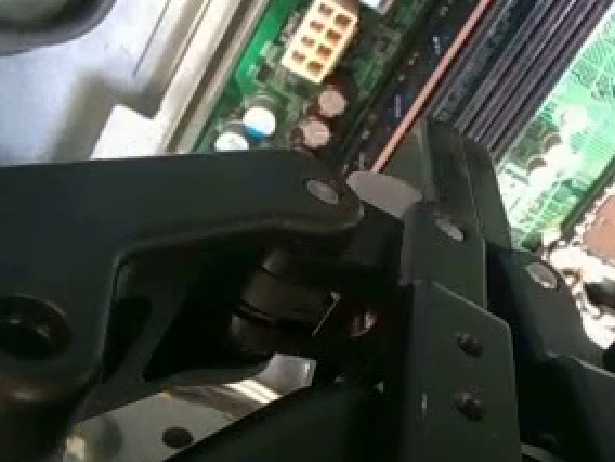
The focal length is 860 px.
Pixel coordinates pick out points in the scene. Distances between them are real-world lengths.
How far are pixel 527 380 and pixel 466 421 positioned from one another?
0.087ft

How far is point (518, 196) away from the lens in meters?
0.220

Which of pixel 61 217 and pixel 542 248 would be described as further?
pixel 542 248

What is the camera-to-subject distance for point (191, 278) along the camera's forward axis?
100 mm

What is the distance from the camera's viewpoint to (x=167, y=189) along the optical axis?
0.319ft

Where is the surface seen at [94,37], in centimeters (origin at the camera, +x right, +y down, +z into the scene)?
(-5.4, -4.9, 22.3)

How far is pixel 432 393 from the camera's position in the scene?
3.19 inches

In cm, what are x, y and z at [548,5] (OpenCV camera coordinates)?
(5.5, -5.1, 18.8)

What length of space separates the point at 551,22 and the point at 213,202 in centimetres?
12.1

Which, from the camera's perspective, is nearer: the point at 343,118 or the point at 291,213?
the point at 291,213

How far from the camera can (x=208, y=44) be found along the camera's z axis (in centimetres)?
21.5

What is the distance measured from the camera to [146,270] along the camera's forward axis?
3.58 inches

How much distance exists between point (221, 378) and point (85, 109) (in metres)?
0.143

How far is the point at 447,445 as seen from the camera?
0.247 ft

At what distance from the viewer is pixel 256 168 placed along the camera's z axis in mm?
111

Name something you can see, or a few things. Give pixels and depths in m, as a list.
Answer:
- ram [479,1]: 0.163 m

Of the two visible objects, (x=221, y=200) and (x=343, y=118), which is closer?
(x=221, y=200)

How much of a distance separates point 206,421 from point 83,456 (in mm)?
44
